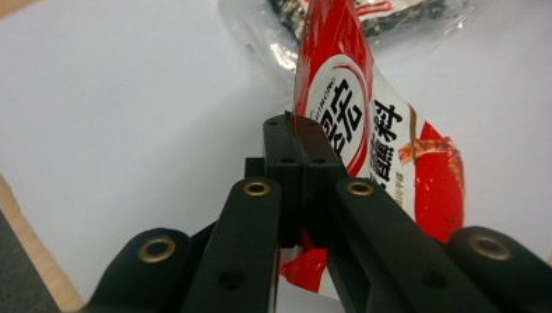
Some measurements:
Out of the spot at pixel (495, 67) and the white sheet at pixel (113, 106), the one further from the camera is the spot at pixel (495, 67).
Looking through the camera, the spot at pixel (365, 271) is about 62 mm away.
The distance from the camera to the spot at pixel (218, 197) is 233 mm.
Measured from the camera, the spot at pixel (396, 229) is 64 mm away.
